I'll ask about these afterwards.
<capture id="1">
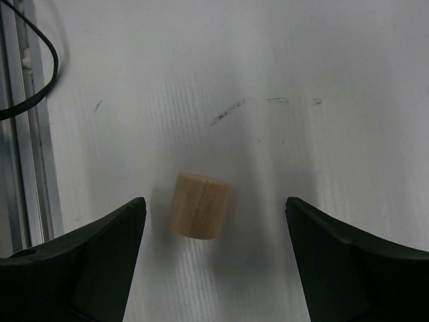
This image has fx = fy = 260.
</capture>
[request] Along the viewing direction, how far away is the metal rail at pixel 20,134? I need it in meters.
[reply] 0.170 meters from the camera.
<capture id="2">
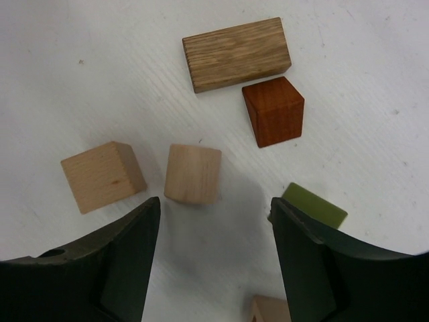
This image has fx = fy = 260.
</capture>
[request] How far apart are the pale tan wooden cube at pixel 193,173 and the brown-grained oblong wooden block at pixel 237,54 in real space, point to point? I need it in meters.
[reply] Roughly 0.068 meters.
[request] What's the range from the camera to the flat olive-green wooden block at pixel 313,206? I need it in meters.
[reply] About 0.154 meters from the camera.
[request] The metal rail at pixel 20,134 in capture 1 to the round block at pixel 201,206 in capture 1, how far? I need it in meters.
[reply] Estimated: 0.132 meters.
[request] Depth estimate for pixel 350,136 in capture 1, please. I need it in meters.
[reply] Estimated at 0.142 meters.
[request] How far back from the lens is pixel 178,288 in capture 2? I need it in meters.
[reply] Estimated at 0.159 meters.
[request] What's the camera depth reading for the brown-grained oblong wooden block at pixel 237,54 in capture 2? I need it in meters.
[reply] Close to 0.140 meters.
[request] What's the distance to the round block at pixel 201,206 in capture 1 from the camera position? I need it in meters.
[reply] The camera is 0.137 meters from the round block at pixel 201,206 in capture 1.
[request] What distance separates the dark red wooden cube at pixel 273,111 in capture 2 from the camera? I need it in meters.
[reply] Maybe 0.147 meters.
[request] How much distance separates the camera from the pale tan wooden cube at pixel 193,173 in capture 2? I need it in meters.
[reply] Its depth is about 0.141 meters.
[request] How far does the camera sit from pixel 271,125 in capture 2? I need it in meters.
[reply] 0.152 meters from the camera.
